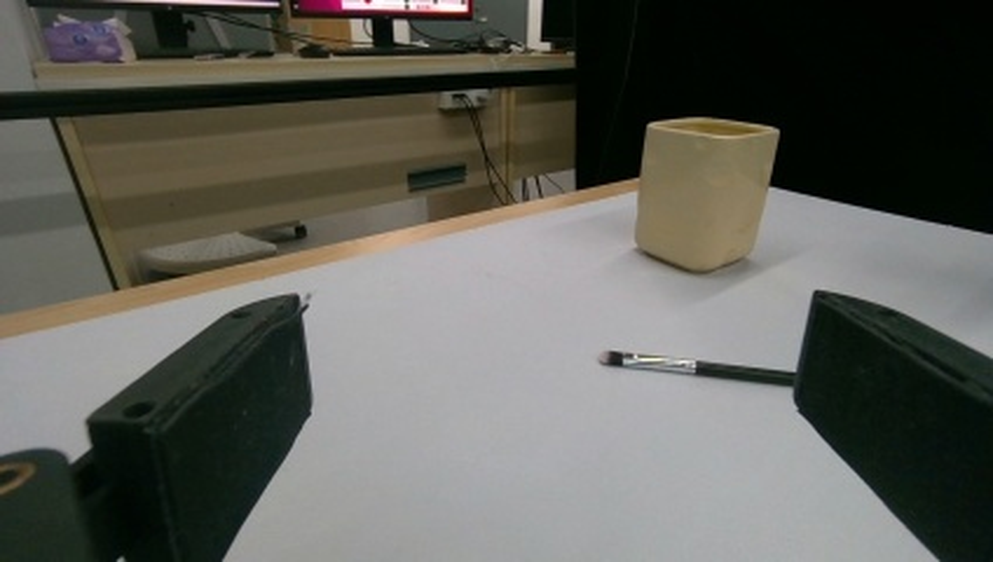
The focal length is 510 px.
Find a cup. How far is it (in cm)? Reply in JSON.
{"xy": [706, 190], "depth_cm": 38.2}
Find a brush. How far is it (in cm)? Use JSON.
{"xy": [689, 366], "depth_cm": 29.6}
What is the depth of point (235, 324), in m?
0.079
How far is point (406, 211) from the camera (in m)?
2.329
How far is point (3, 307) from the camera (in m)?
1.116
